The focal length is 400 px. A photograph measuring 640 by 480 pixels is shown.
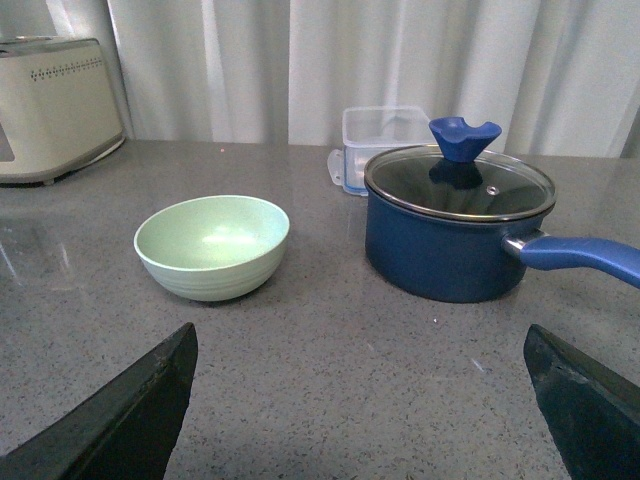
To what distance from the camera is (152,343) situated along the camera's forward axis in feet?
1.011

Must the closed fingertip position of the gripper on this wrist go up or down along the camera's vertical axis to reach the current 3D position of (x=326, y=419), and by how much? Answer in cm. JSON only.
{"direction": "down", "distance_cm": 8.8}

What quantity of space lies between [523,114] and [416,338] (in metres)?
0.560

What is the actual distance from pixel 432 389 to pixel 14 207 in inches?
22.02

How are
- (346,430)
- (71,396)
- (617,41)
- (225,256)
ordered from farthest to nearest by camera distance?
(617,41)
(225,256)
(71,396)
(346,430)

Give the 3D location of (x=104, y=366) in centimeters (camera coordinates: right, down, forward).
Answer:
(-15.8, 8.9, 28.9)

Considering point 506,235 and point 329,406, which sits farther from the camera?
point 506,235

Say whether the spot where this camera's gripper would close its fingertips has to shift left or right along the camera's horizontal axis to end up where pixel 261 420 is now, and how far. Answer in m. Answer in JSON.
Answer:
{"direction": "left", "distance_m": 0.045}

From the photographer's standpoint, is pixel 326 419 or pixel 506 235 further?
pixel 506 235

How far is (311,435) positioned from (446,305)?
16.9 centimetres

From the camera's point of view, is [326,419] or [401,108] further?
[401,108]

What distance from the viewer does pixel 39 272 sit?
39.1cm

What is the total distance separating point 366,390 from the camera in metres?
0.271

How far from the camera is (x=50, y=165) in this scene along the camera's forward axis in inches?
22.39

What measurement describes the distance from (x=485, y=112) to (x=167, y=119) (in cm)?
57.3

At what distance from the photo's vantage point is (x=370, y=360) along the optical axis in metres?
0.294

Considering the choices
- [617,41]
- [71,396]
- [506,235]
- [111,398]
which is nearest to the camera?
[111,398]

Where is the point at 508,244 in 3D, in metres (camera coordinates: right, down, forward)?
(0.144, 0.000, 0.305)

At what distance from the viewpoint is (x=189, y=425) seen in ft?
0.815

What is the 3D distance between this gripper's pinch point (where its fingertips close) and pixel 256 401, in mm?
189

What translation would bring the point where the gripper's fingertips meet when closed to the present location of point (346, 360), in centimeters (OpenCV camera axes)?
(1.1, 6.3, 19.3)

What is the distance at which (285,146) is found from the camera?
0.731 metres

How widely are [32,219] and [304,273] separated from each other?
1.192 ft

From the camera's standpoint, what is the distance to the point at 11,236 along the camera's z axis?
0.456m

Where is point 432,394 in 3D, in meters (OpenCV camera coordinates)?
(0.076, 0.101, 0.268)

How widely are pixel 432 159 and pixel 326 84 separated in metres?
0.358

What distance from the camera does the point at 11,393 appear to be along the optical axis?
26.9 centimetres
